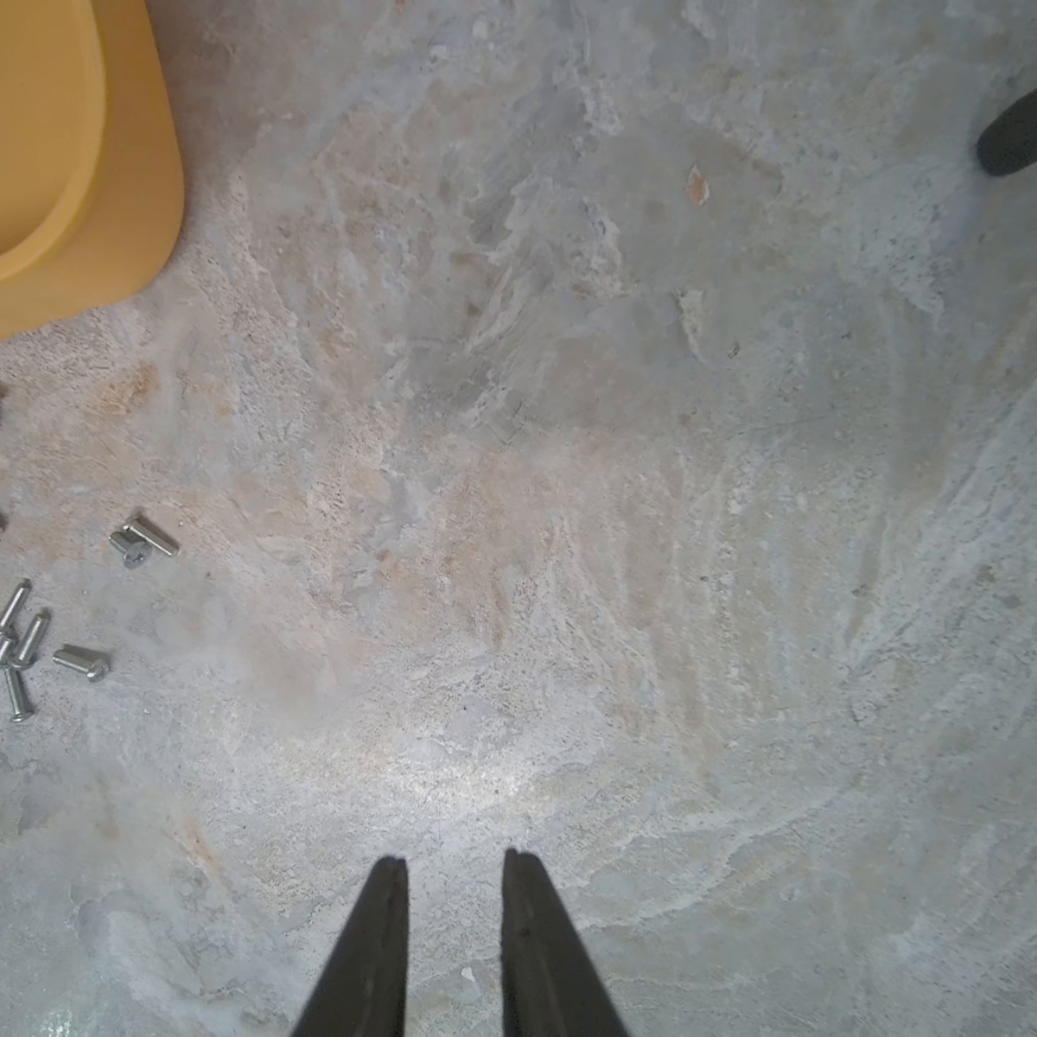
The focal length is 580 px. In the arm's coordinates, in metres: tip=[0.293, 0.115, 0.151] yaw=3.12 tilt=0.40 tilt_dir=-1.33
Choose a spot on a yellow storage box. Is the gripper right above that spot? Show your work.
Yellow storage box: at (54, 296)
Where the gripper would land: (496, 657)
Error right in the image: about -0.148 m
Error up in the image: about 0.121 m
Image right, in the arm's axes = (cos(yaw), sin(yaw)) = (cos(3.12), sin(3.12)) = (-1.000, 0.022)
Image up, in the arm's axes = (-sin(yaw), cos(yaw)) = (-0.022, -1.000)
Move = error right * image right + error up * image up = -0.148 * (-1.000, 0.022) + 0.121 * (-0.022, -1.000) = (0.145, -0.124) m
Target = tip + move = (0.293, 0.115) + (0.145, -0.124) = (0.438, -0.009) m
Length of the move = sqrt(0.145^2 + (-0.124)^2) = 0.191 m
Lined up (within 0.02 m)? 0.191 >= 0.02, so no
